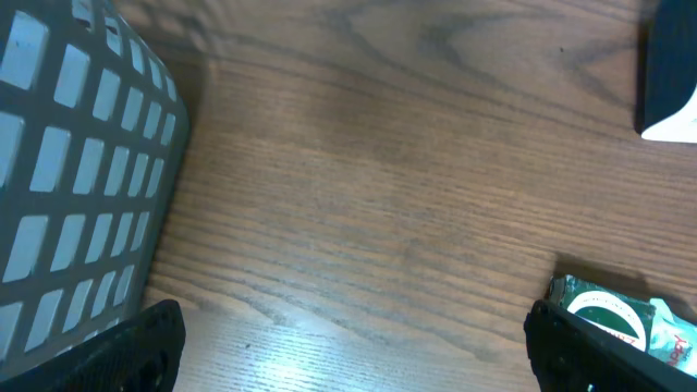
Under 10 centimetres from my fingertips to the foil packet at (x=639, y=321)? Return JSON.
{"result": false}
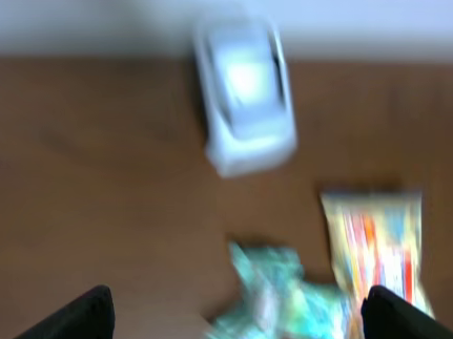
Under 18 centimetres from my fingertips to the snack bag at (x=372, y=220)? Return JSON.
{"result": false}
